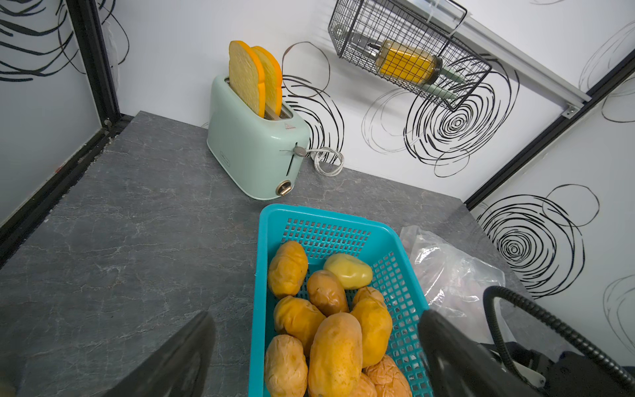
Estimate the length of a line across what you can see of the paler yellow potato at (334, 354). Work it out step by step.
Actual size ≈ 6.1 cm
Opposite edges: (310, 353), (362, 356)
Size in pixels = √((362 − 310)² + (356 − 353)²) = 52 px
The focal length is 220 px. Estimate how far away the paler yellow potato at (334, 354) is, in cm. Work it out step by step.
Depth = focal length × actual size ÷ size in pixels = 220 × 6.1 ÷ 52 = 25.8 cm
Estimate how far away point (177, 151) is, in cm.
49.4
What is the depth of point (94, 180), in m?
0.381
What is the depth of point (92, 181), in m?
0.378
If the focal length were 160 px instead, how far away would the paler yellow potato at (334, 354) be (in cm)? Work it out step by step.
Depth = focal length × actual size ÷ size in pixels = 160 × 6.1 ÷ 52 = 18.8 cm
